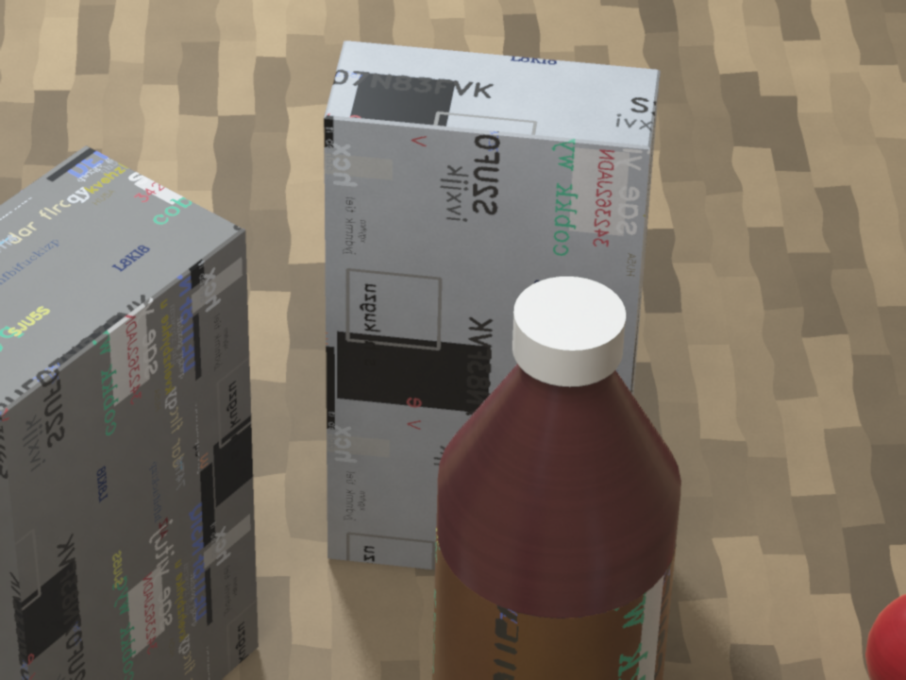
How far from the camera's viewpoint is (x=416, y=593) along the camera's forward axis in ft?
3.357

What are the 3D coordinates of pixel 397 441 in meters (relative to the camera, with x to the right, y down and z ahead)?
(-0.018, 0.033, 0.993)

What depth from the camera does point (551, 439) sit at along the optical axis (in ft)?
2.714

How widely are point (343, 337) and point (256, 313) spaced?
0.545 ft

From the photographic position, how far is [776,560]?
1.038 meters

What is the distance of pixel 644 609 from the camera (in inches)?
33.92

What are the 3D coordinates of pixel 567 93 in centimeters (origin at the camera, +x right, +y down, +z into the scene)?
(3.4, -7.4, 91.9)

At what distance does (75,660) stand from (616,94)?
0.234 m

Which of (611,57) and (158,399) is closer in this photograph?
(158,399)

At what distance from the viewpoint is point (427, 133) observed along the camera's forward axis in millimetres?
908

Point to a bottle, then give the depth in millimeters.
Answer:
(557, 509), 832 millimeters

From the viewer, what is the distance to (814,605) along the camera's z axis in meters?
1.023

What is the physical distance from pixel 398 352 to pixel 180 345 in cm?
10.4

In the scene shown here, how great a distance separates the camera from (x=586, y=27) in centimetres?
126.6

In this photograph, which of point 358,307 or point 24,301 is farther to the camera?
point 358,307

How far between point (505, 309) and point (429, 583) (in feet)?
0.400

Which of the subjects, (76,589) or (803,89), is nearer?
(76,589)

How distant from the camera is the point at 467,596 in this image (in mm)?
859
